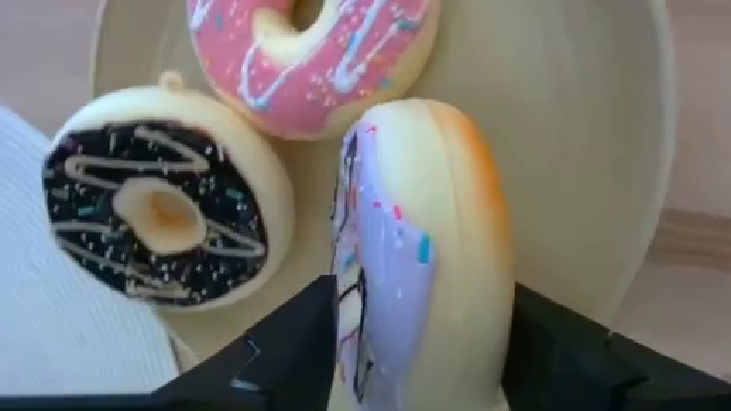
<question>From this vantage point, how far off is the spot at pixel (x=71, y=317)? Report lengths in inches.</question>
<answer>9.7</answer>
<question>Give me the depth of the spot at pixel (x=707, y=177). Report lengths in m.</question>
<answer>0.117</answer>
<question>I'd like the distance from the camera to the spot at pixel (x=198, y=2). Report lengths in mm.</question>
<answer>137</answer>
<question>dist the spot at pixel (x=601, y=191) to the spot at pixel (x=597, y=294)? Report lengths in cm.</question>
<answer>3.0</answer>
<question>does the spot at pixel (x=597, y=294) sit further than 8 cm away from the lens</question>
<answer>yes</answer>
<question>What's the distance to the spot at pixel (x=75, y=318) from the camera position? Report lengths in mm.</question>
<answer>245</answer>
